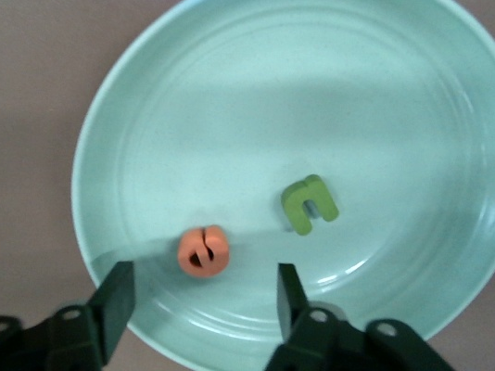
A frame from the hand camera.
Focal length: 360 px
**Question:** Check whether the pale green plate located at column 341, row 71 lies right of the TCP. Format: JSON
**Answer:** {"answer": true}

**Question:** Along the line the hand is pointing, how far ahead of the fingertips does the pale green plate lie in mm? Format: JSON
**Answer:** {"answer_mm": 6}

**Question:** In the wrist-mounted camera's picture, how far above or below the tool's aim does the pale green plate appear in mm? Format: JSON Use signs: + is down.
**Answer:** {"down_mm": -94}

